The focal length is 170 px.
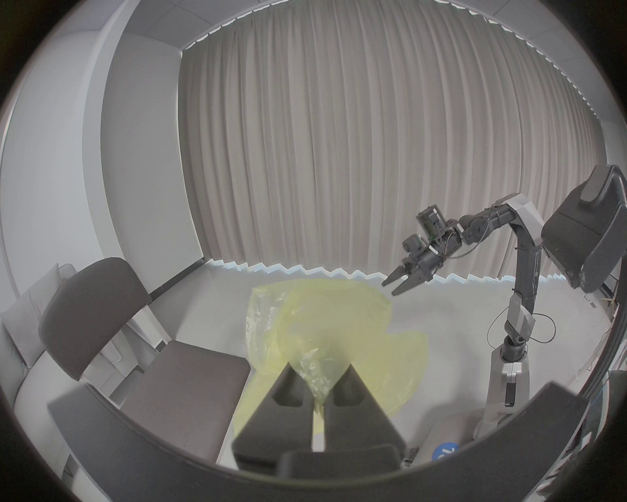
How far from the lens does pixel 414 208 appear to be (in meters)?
1.239

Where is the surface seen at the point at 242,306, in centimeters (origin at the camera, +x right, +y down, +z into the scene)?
(-59.1, 44.0, 130.0)

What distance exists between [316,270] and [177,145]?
2.167 metres

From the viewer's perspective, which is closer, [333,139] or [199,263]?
[333,139]

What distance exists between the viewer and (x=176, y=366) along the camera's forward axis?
383mm

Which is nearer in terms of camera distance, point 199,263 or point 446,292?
point 446,292

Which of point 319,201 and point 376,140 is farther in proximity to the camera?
point 319,201

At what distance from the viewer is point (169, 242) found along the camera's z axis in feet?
4.967

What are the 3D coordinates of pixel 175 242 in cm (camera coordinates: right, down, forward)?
(-156.8, -11.3, 158.7)

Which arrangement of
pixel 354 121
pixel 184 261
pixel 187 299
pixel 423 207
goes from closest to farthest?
pixel 354 121, pixel 423 207, pixel 187 299, pixel 184 261

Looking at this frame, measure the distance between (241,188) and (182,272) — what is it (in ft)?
3.993

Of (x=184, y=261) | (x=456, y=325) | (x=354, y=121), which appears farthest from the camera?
(x=184, y=261)

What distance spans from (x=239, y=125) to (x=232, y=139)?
153mm

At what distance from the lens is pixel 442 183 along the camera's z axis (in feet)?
3.593

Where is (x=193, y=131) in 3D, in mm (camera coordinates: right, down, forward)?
(-1317, -1329, 1344)

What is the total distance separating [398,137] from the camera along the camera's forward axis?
1040mm

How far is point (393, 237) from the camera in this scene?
1373 mm

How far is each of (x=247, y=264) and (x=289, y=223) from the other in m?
0.751

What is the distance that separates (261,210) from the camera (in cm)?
157.1

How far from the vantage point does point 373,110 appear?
0.992 meters

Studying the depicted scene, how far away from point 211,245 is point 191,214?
18.60 inches

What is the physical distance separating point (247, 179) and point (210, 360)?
1.529 m

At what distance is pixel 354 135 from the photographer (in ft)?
3.667
